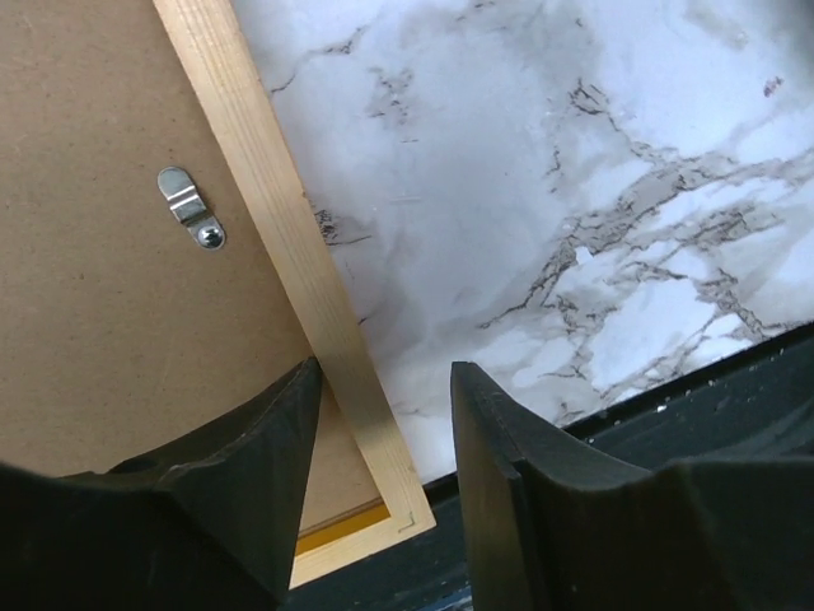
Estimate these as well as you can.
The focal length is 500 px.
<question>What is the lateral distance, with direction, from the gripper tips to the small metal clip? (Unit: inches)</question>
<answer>left by 2 inches</answer>
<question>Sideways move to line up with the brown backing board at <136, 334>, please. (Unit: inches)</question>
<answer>left by 3 inches</answer>
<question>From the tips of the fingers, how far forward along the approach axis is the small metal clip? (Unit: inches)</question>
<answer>1 inch</answer>
